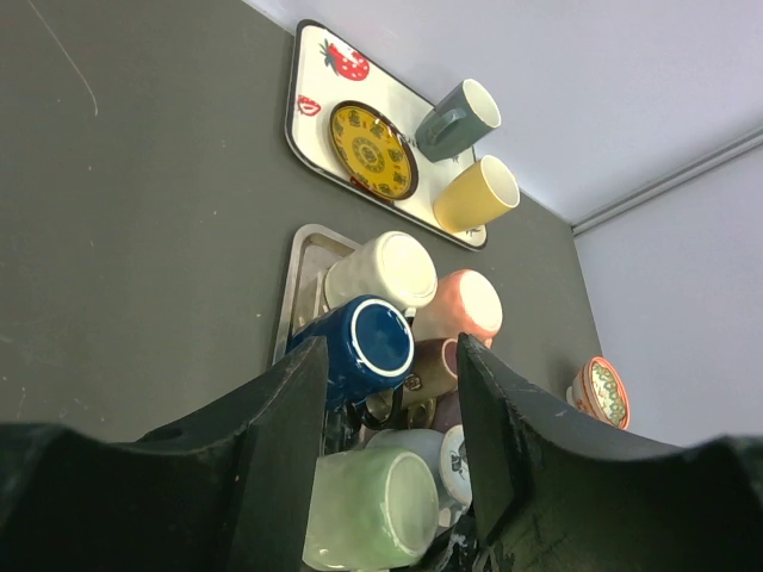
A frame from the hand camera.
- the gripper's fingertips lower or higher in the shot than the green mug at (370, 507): Higher
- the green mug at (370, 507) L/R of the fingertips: Left
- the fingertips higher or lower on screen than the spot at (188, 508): Higher
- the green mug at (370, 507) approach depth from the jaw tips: 8 mm
